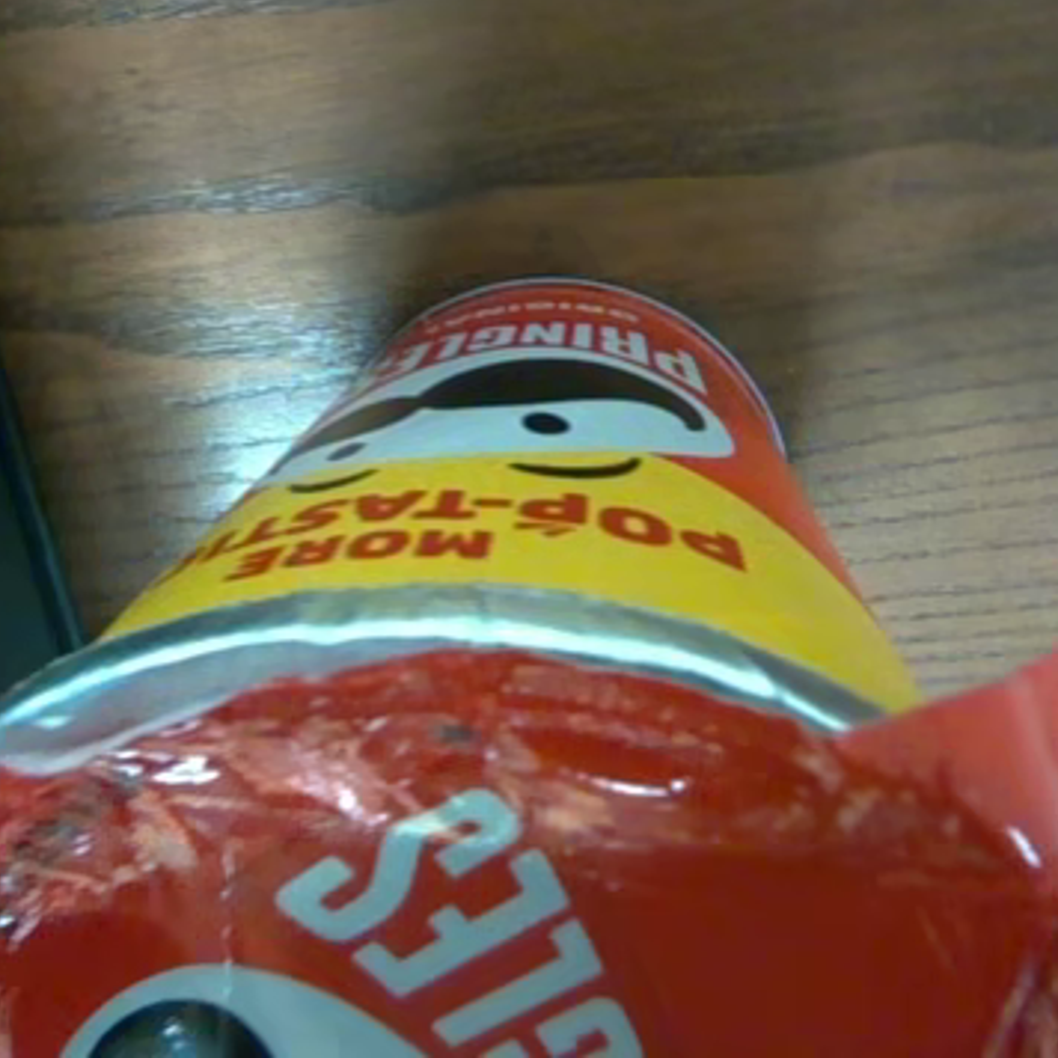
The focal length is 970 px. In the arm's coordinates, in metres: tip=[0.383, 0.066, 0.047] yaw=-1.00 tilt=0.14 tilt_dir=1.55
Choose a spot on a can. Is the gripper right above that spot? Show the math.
Can: at (497, 667)
Spot straight below the gripper: (517, 612)
Error right in the picture ≈ 0.006 m, after correcting for the viewing angle (in raw pixels, the point is left of the landing spot)
Error up in the picture ≈ 0.040 m, after correcting for the viewing angle (in raw pixels, the point is below the landing spot)
Picture right, in the arm's axes = (cos(yaw), sin(yaw)) = (cos(-1.00), sin(-1.00)) = (0.540, -0.841)
Picture up, in the arm's axes = (-sin(yaw), cos(yaw)) = (0.841, 0.540)
Move = error right · picture right + error up · picture up = 0.006 · (0.540, -0.841) + 0.040 · (0.841, 0.540) = (0.037, 0.017) m
Goal = tip + move = (0.383, 0.066) + (0.037, 0.017) = (0.420, 0.083) m
Length of the move = √(0.037² + 0.017²) = 0.041 m
Lined up (within 0.02 m)? 0.041 ≥ 0.02, so no
